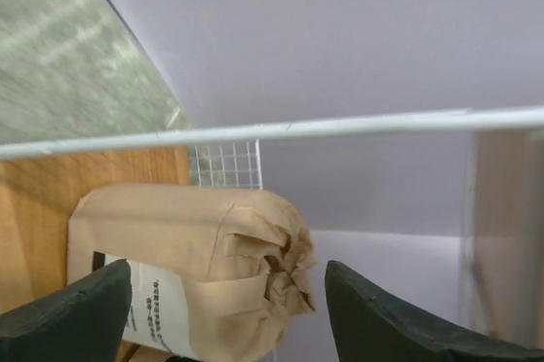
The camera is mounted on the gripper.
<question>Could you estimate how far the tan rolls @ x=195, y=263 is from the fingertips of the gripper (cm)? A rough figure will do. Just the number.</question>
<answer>4</answer>
